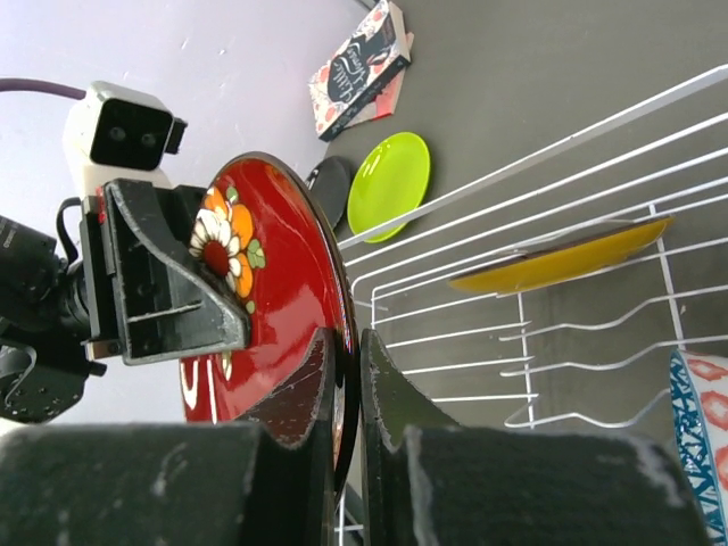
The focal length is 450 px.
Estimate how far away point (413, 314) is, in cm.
50.1
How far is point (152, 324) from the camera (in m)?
0.23
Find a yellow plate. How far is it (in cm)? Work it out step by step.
Pixel: (544, 267)
Edges: (464, 290), (660, 234)
Span in pixels = √((660 - 464)² + (290 - 234)²) = 204 px
Real span ≈ 12.2 cm
Distance from the camera = focal length × real span / span in pixels = 450 × 12.2 / 204 = 26.9 cm
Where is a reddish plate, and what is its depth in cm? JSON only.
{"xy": [262, 233], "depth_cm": 18.4}
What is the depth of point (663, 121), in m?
0.35
